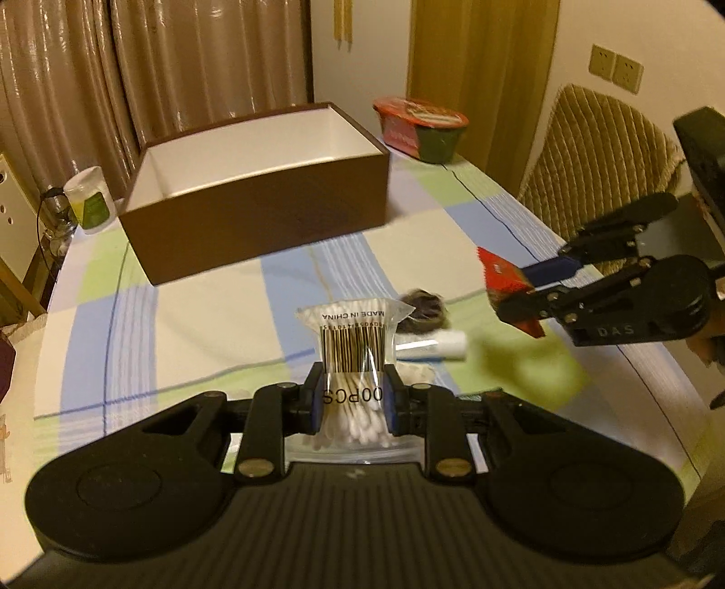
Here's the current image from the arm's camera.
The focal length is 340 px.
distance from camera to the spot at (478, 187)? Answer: I'd say 56.1 centimeters.
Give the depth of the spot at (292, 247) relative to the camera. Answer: Its depth is about 44.4 centimeters.
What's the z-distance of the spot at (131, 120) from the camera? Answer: 105.7 centimeters or so.
